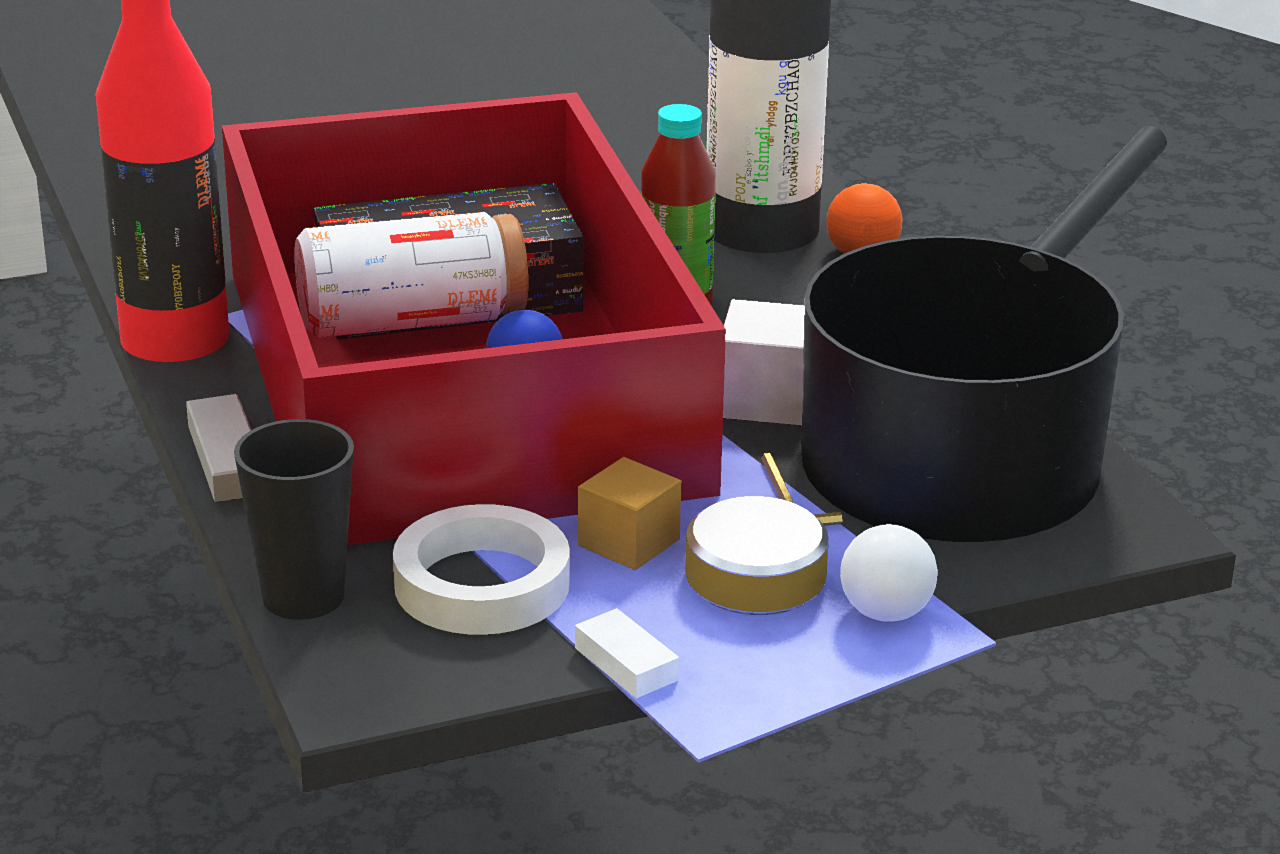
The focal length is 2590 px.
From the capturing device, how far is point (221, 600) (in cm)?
158.3

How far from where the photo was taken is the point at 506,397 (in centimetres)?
157.1

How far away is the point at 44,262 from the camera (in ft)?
11.127

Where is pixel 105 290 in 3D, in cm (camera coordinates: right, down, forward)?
(-38.9, -9.9, 188.8)

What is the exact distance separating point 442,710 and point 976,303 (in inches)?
19.82

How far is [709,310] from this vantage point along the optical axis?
1.609 meters

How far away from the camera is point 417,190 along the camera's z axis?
1.898 m

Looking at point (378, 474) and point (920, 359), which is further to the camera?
point (920, 359)

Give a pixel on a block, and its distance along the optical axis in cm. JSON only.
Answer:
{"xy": [764, 362], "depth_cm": 171.0}

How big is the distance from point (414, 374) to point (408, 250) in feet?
0.621

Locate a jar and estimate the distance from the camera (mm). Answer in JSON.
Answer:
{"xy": [410, 273], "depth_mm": 1712}

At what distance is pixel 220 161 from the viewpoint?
6.840 ft

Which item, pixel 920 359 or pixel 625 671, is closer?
pixel 625 671

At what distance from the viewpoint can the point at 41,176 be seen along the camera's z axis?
6.836ft

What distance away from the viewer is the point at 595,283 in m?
1.872

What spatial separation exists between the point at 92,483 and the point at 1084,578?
64.62 inches

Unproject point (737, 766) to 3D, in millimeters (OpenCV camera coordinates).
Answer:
(95, 329, 2515)

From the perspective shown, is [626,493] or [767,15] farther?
[767,15]

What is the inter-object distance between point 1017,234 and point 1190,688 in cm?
105.0
